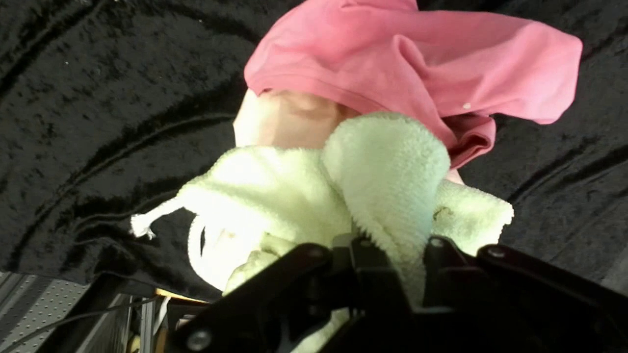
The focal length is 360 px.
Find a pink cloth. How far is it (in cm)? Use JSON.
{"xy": [443, 66], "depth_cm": 25.2}
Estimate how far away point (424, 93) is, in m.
0.25
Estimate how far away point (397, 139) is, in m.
0.15
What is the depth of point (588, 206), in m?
0.42
